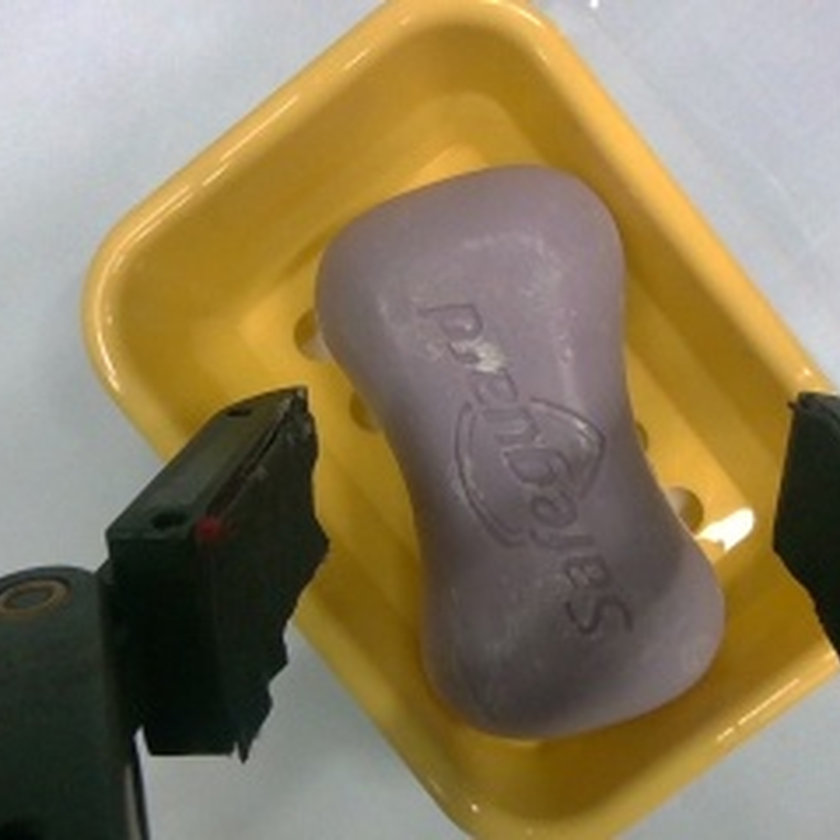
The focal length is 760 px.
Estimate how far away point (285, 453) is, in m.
0.089
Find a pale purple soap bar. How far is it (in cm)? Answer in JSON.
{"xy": [470, 274], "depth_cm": 9.7}
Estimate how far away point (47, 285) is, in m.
0.157
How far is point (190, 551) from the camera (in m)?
0.068
